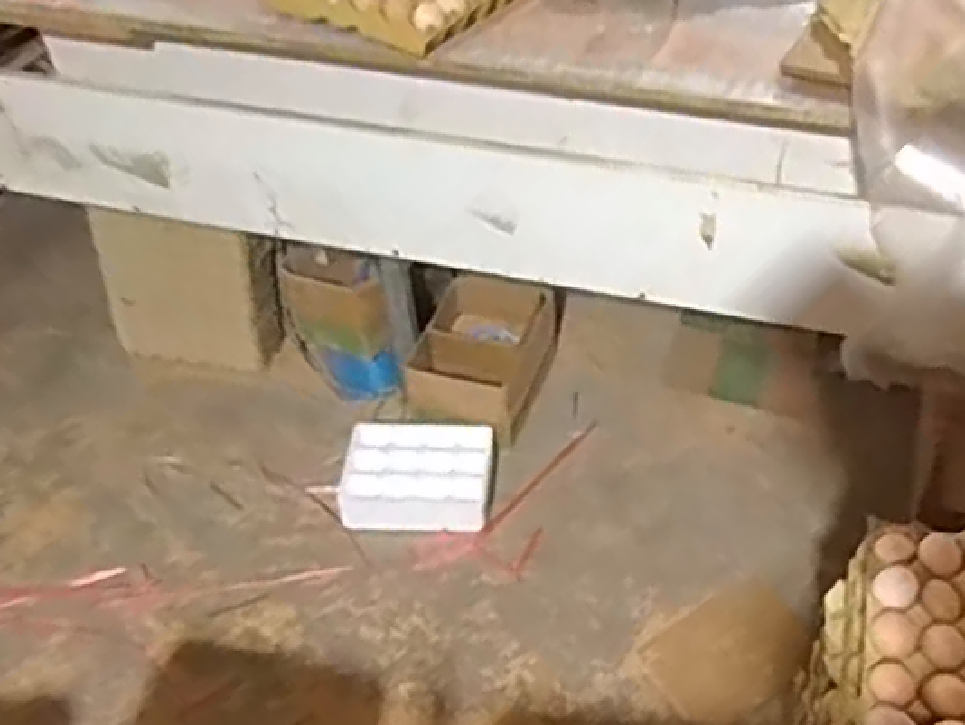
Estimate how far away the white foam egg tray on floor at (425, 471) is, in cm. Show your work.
Endpoints: (339, 478), (493, 477)
Real size: about 26.5 cm
Apparent size = sqrt((493 - 339)^2 + (478 - 477)^2) = 154 px
Focal length: about 1010 px
Depth = focal length * real size / apparent size = 1010 * 26.5 / 154 = 173.8 cm
